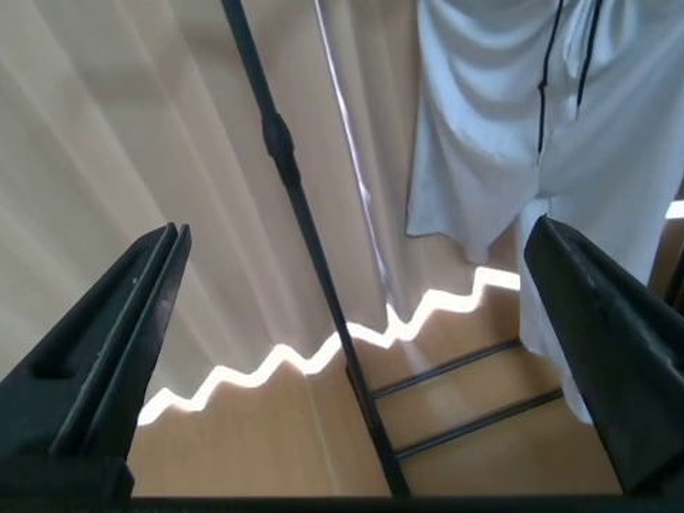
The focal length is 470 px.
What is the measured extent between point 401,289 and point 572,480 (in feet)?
1.68

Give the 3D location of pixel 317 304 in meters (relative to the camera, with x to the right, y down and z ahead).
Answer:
(-0.057, 0.108, 1.048)

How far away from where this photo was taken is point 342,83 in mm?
717

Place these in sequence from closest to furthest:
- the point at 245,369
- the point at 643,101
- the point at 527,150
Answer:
the point at 643,101
the point at 527,150
the point at 245,369

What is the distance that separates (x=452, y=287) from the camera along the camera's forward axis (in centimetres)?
121.6

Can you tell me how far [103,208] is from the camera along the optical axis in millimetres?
749

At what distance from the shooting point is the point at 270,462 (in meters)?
1.06

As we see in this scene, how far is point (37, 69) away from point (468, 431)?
1.02 metres

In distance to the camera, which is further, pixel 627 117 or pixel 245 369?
pixel 245 369

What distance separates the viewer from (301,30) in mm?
653

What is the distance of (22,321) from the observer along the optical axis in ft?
2.79

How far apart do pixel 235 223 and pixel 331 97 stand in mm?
274

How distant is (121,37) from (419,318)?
0.92 metres

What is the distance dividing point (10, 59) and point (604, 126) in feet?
2.32

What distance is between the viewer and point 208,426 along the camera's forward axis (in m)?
1.16

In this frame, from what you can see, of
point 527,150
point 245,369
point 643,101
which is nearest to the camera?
point 643,101

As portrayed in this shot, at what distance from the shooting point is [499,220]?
2.516ft

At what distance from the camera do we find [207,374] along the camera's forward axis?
3.653 ft

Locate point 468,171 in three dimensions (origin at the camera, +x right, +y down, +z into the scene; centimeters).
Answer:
(20.9, -14.1, 77.5)

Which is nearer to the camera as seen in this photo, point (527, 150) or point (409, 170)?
point (527, 150)

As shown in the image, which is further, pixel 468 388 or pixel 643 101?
pixel 468 388

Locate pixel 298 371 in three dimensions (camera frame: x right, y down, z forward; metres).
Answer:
(-0.113, 0.299, 1.200)

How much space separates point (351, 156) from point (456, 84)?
208 mm
